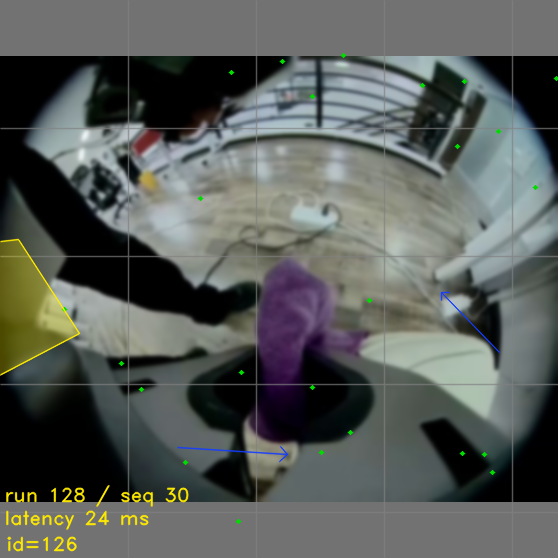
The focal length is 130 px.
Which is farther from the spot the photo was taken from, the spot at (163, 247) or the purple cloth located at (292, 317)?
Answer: The spot at (163, 247)
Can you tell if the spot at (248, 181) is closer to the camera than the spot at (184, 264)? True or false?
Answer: False
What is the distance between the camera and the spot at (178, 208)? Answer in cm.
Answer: 85.8 cm
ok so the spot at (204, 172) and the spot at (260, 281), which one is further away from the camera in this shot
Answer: The spot at (204, 172)
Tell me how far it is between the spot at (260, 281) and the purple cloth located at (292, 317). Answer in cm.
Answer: 46.0 cm
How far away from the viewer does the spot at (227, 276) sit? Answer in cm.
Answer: 56.5 cm
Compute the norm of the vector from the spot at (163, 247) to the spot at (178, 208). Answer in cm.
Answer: 41.9 cm
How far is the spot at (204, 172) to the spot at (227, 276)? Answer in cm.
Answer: 135.5 cm
